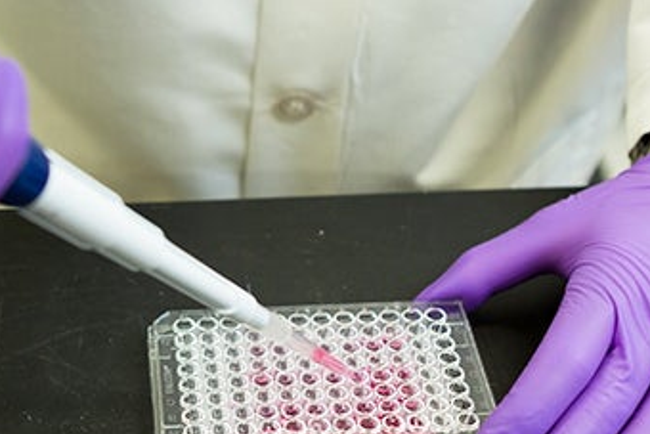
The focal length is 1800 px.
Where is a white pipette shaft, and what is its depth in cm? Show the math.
Location: (150, 251)
Endpoints: (43, 190), (348, 373)
Apparent size = √((348 − 43)² + (373 − 190)²) = 356 px
Real size ≈ 12.3 cm
Distance from the camera = focal length × real size / apparent size = 1800 × 12.3 / 356 = 62.2 cm
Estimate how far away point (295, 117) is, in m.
0.871
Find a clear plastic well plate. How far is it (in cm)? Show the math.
Location: (314, 402)
Endpoints: (153, 402), (486, 383)
Apparent size = √((486 − 153)² + (402 − 383)²) = 334 px
Real size ≈ 12.9 cm
Distance from the camera = focal length × real size / apparent size = 1800 × 12.9 / 334 = 69.5 cm
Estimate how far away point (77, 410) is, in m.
0.711
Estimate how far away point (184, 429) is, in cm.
68.7
